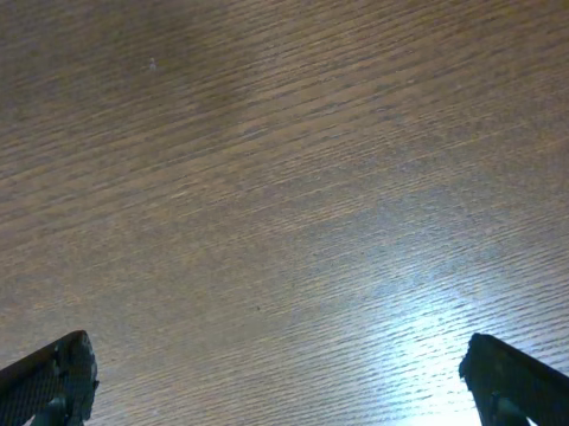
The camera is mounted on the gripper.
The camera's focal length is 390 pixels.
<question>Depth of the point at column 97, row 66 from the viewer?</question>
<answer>16.9 cm</answer>
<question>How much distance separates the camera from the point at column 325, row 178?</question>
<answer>18.4 cm</answer>
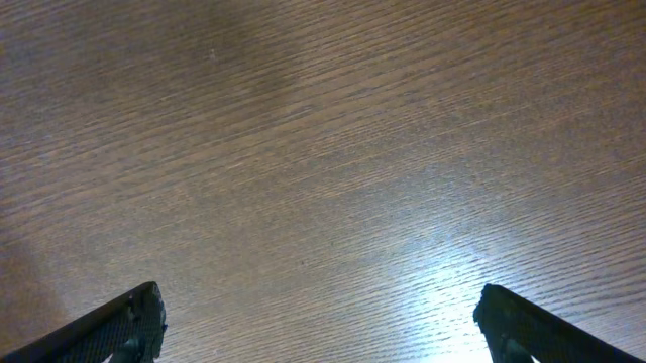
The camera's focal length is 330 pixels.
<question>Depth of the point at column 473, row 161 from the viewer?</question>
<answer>18.7 cm</answer>
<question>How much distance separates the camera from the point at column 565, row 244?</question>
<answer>19.9 cm</answer>
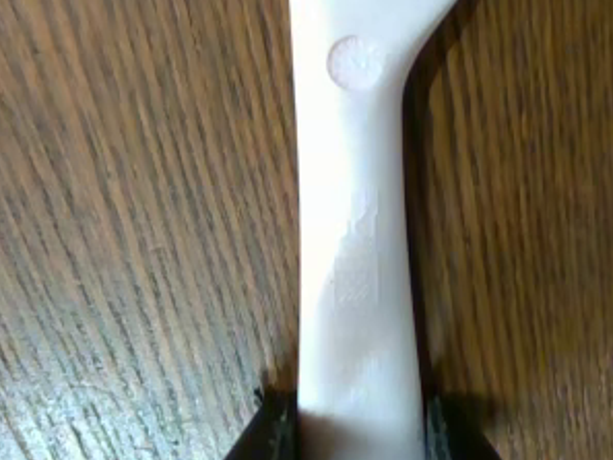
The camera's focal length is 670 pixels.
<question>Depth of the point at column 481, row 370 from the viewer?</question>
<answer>9.2 cm</answer>
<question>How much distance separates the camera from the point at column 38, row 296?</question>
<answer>9.4 cm</answer>
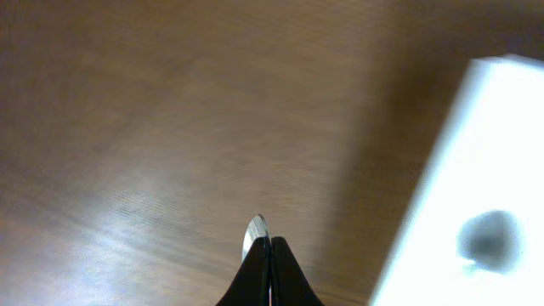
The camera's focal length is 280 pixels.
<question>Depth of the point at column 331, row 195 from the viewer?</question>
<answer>19.5 cm</answer>
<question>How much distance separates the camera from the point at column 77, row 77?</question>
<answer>19.6 cm</answer>
